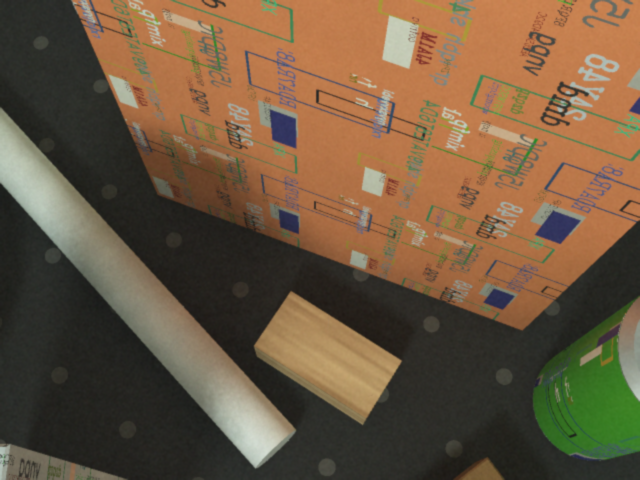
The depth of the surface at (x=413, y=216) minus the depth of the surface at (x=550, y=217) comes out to 4.8 centimeters.
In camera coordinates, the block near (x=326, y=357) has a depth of 41.9 centimeters.
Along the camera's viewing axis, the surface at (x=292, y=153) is 34.9 centimeters out.
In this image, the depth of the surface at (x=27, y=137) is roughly 46.2 centimeters.
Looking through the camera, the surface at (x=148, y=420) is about 43.4 centimeters away.
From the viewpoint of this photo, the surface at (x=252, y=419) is 41.0 centimeters away.
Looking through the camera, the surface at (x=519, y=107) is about 25.5 centimeters away.
